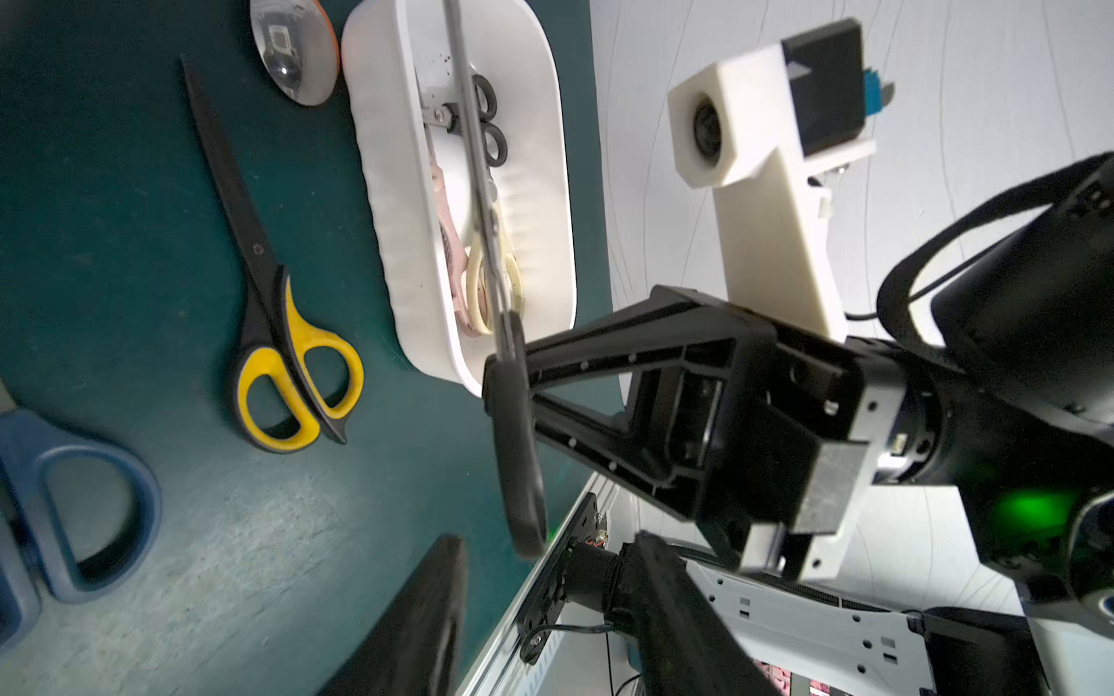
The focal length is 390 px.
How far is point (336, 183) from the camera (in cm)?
22.0
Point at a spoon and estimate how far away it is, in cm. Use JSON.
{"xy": [296, 61], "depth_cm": 19.4}
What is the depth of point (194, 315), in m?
0.17
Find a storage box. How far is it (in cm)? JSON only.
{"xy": [384, 198], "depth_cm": 22.2}
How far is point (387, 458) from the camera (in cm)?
25.7
